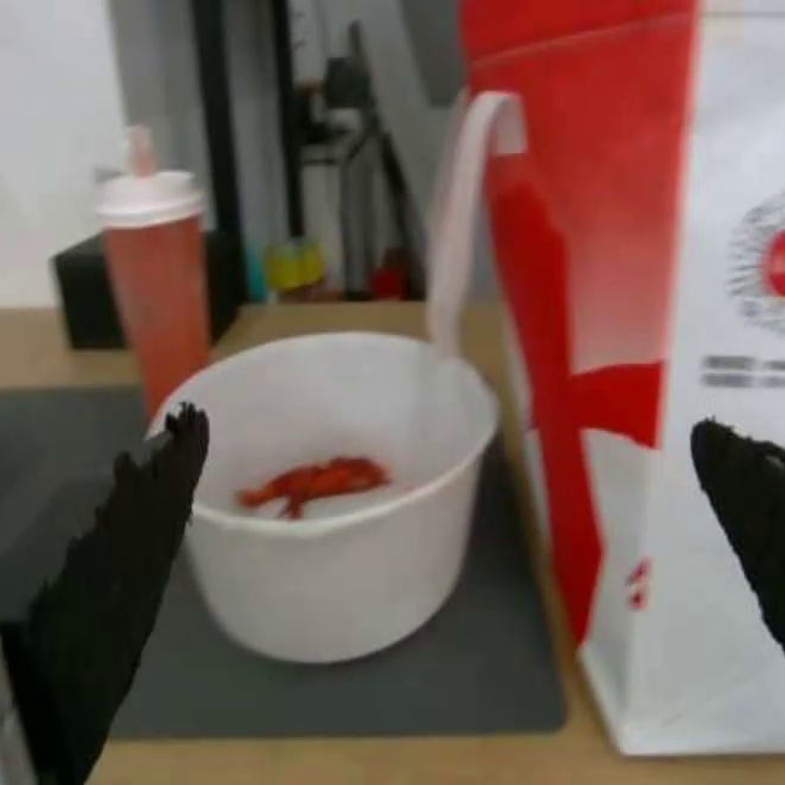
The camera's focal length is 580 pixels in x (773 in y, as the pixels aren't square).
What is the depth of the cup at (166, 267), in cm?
45.2
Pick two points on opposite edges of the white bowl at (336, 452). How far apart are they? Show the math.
True size ≈ 22.1 cm
Edge pixels: (313, 336), (376, 649)
Apparent size = sqrt((376 - 313)^2 + (649 - 336)^2) = 319 px
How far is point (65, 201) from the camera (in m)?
0.874
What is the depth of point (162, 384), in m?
0.506
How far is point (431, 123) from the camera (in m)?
2.910
